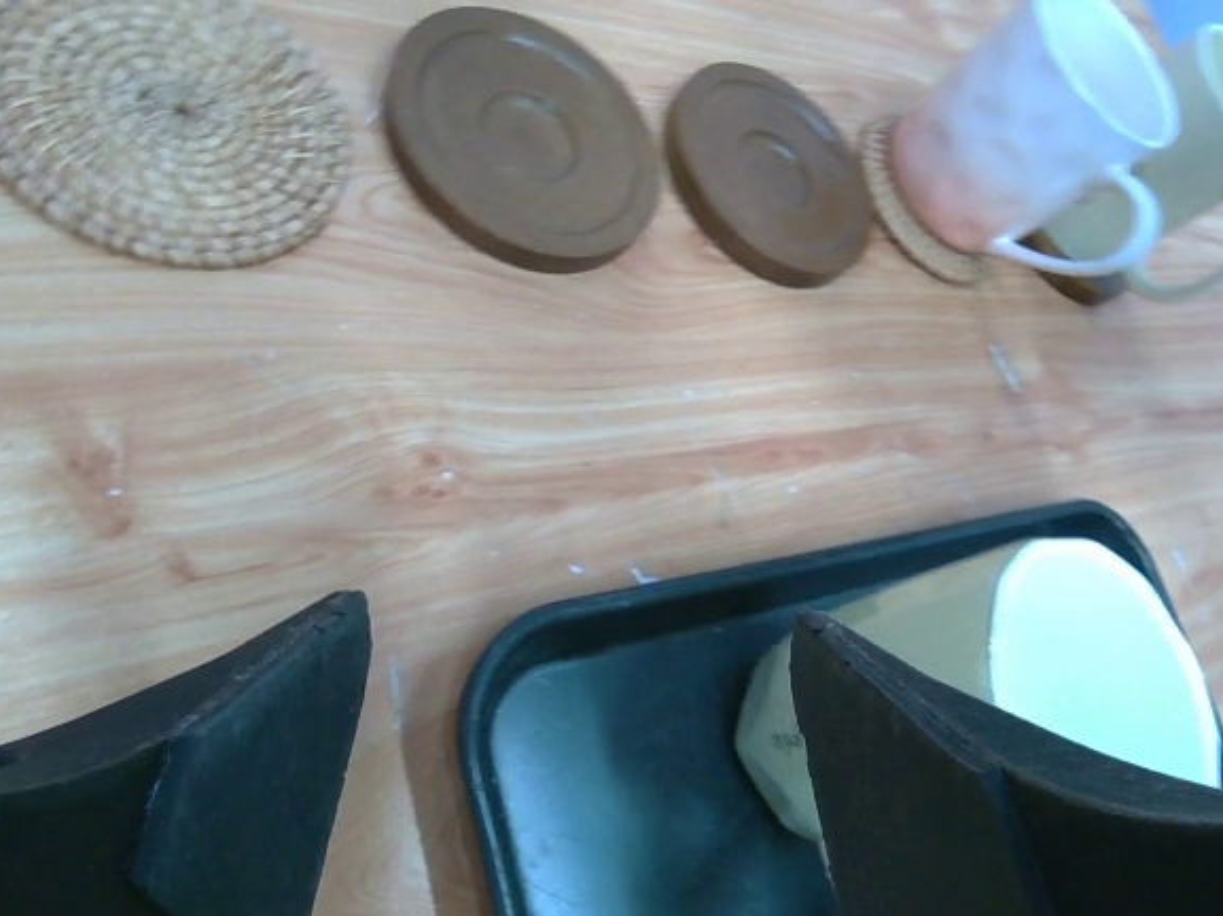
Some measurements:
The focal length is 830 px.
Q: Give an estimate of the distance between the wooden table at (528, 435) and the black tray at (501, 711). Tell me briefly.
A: Roughly 9.1 cm in a straight line.
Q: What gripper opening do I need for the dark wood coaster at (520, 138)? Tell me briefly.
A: 11.0 cm, roughly.
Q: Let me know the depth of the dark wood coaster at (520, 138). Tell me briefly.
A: I'd say 30.5 cm.
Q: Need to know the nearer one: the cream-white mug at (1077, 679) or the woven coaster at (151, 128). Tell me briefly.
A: Closer: the cream-white mug
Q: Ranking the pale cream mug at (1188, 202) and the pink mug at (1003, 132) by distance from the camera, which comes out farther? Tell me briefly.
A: I'd go with the pale cream mug.
